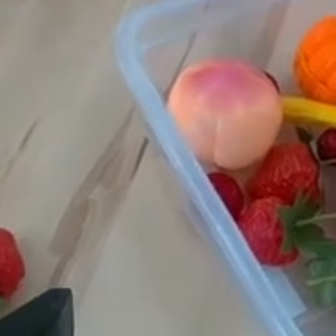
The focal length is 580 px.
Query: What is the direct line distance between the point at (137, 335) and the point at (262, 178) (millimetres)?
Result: 92
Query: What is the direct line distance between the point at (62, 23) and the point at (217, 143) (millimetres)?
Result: 123
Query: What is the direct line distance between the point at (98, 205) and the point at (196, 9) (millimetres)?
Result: 101
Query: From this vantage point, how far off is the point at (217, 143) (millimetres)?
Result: 262
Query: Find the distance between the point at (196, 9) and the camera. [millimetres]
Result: 256
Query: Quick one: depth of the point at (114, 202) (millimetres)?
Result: 281
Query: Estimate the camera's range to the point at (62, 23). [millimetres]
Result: 325
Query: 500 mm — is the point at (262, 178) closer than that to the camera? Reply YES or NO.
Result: YES.
